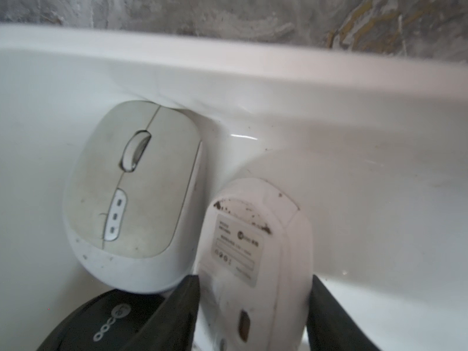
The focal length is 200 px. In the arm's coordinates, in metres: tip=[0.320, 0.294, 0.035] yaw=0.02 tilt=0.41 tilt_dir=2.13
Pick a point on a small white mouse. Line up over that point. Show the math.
Small white mouse: at (133, 206)
Spot straight below the gripper: (253, 284)
Offset right in the picture ≈ -0.050 m
Offset up in the picture ≈ 0.037 m
Picture right, in the arm's axes = (cos(yaw), sin(yaw)) = (cos(0.02), sin(0.02)) = (1.000, 0.020)
Picture up, in the arm's axes = (-sin(yaw), cos(yaw)) = (-0.020, 1.000)
Move = offset right · picture right + offset up · picture up = -0.050 · (1.000, 0.020) + 0.037 · (-0.020, 1.000) = (-0.051, 0.036) m
Goal = tip + move = (0.320, 0.294) + (-0.051, 0.036) = (0.269, 0.330) m
Distance to move = √((-0.051)² + 0.036²) = 0.062 m
Lined up already (within 0.02 m)? 0.062 ≥ 0.02, so no
